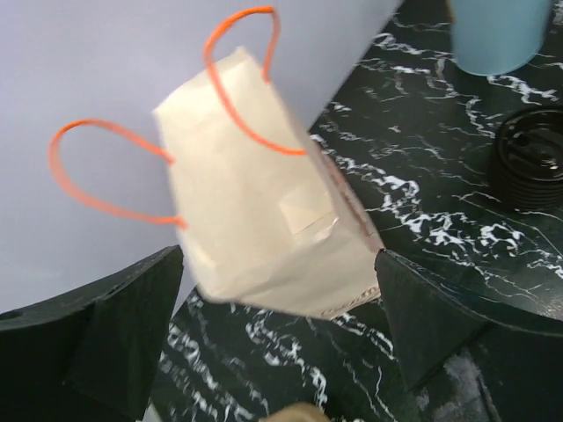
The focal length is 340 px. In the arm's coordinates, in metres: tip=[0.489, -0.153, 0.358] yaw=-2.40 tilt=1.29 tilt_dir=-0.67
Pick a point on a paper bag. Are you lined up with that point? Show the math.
Paper bag: at (280, 237)
Where the gripper would land if lowered straight down: (412, 320)
Offset right in the image ≈ -0.038 m
Offset up in the image ≈ 0.034 m
Image right, in the arm's axes = (cos(yaw), sin(yaw)) = (cos(-2.40), sin(-2.40)) = (-0.737, -0.675)
Image up, in the arm's axes = (-sin(yaw), cos(yaw)) = (0.675, -0.737)
Move = offset right × image right + offset up × image up = -0.038 × (-0.737, -0.675) + 0.034 × (0.675, -0.737) = (0.051, 0.001) m
New position = tip + move = (0.489, -0.153) + (0.051, 0.001) = (0.540, -0.152) m
Distance to move = √(0.051² + 0.001²) = 0.051 m
Lined up (within 0.02 m)? 0.051 ≥ 0.02, so no
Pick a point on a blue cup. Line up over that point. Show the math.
Blue cup: at (497, 34)
Where the gripper would land if lowered straight down: (412, 320)
Offset right in the image ≈ 0.153 m
Offset up in the image ≈ 0.312 m
Image right, in the arm's axes = (cos(yaw), sin(yaw)) = (cos(-2.40), sin(-2.40)) = (-0.737, -0.675)
Image up, in the arm's axes = (-sin(yaw), cos(yaw)) = (0.675, -0.737)
Move = offset right × image right + offset up × image up = 0.153 × (-0.737, -0.675) + 0.312 × (0.675, -0.737) = (0.098, -0.333) m
New position = tip + move = (0.489, -0.153) + (0.098, -0.333) = (0.587, -0.486) m
Distance to move = √(0.098² + (-0.333)²) = 0.347 m
Lined up before the move (within 0.02 m)? 0.347 ≥ 0.02, so no
